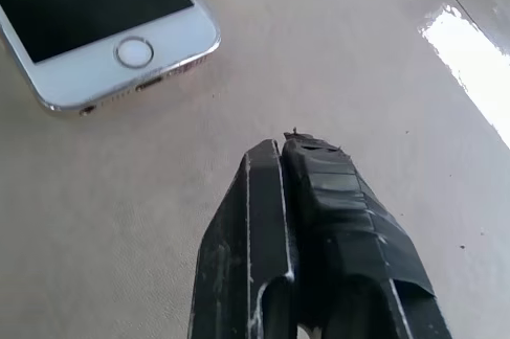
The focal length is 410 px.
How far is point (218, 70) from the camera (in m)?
0.145
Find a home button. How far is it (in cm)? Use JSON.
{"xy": [133, 52], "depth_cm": 12.4}
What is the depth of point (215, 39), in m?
0.134
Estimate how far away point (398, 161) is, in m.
0.151
